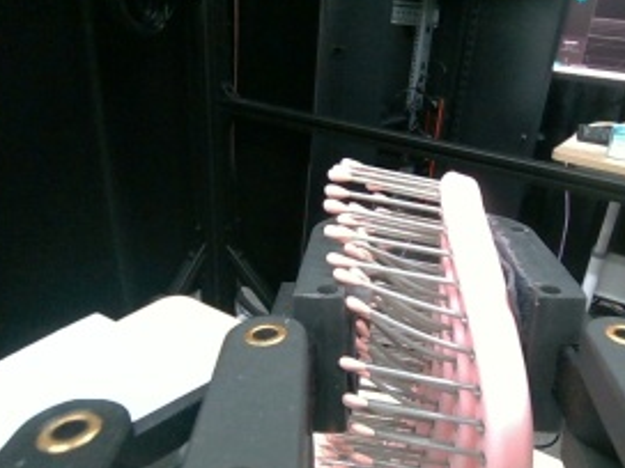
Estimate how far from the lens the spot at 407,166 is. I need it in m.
I'd say 1.95 m.
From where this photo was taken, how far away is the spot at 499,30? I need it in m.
Roughly 1.52 m.
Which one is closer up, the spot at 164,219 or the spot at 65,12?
The spot at 65,12.
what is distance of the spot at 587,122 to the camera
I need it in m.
That's 1.63 m.
